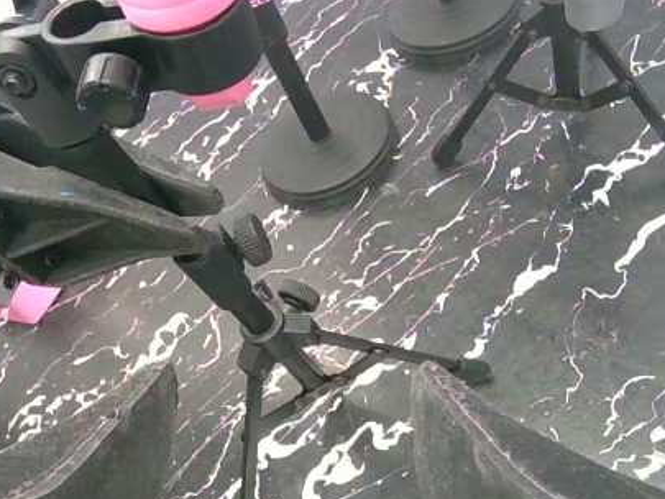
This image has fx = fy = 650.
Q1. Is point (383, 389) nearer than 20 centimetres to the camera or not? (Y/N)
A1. N

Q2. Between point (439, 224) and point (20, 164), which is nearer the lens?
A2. point (20, 164)

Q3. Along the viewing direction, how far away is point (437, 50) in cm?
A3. approximately 51.8 centimetres

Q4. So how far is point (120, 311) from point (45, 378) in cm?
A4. approximately 7.7 centimetres

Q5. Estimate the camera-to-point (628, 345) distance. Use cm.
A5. approximately 34.4 centimetres

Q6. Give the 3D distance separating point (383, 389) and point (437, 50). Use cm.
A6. approximately 28.2 centimetres

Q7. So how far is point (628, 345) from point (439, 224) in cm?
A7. approximately 14.0 centimetres

